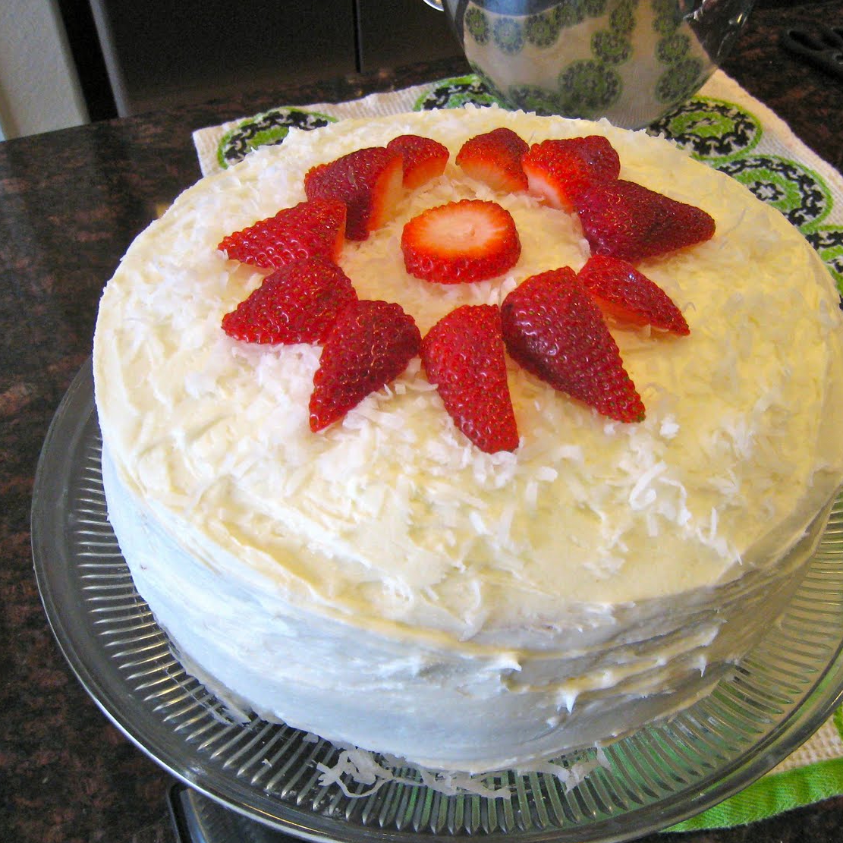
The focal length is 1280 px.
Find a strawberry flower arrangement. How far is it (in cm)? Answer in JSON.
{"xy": [466, 255], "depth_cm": 44.4}
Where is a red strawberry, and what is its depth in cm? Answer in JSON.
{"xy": [567, 344], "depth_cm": 40.3}
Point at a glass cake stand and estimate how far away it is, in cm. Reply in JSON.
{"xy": [408, 805], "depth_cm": 42.1}
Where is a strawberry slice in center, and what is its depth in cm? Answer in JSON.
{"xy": [460, 242], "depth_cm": 44.9}
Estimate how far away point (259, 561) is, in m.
0.38
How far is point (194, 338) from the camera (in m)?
0.43
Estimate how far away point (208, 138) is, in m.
0.74
